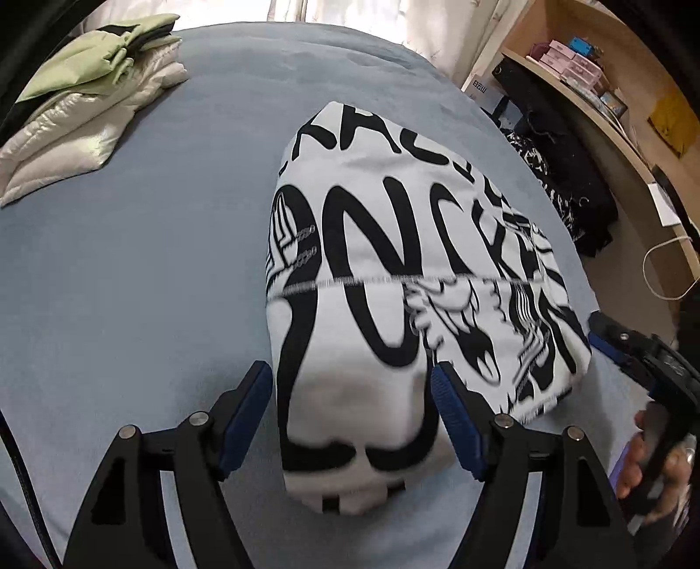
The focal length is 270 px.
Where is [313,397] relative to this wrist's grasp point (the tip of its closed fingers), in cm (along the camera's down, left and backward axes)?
(1.5, 1.8, 0.0)

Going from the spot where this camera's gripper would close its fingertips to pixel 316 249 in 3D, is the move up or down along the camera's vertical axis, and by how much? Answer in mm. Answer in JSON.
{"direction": "up", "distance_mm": 65}

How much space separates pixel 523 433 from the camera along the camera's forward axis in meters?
0.06

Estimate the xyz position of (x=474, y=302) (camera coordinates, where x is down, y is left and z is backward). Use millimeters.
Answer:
(3, -92, -182)

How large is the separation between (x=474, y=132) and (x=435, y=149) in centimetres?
35.4

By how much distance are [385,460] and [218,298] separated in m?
0.15

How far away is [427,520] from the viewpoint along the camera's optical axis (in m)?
0.15

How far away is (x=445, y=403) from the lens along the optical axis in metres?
0.10

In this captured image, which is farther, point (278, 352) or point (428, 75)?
point (428, 75)

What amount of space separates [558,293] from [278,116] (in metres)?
0.41

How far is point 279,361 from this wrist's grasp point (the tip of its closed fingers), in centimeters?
3.9

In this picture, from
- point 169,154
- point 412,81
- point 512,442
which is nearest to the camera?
point 512,442

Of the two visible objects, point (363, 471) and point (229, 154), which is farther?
point (229, 154)

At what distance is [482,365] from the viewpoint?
0.532 feet

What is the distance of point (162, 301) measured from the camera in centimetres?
16.7

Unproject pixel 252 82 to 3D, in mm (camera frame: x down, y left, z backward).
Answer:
(-372, 166, -330)

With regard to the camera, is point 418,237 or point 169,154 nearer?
point 418,237

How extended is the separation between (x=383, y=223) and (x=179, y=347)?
0.17 metres

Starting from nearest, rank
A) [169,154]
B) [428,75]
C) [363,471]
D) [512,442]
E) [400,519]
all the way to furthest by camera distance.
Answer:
1. [512,442]
2. [363,471]
3. [400,519]
4. [169,154]
5. [428,75]

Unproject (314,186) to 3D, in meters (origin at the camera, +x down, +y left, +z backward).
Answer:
(-0.081, 0.025, -0.183)

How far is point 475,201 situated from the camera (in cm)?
23.5

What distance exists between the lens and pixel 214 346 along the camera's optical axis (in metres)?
0.17

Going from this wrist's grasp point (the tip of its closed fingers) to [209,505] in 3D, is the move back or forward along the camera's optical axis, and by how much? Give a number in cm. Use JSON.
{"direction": "back", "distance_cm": 9.0}

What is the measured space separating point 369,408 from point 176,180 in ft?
0.88

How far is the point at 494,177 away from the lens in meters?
0.39

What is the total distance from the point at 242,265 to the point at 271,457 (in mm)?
142

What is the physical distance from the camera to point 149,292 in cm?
16.7
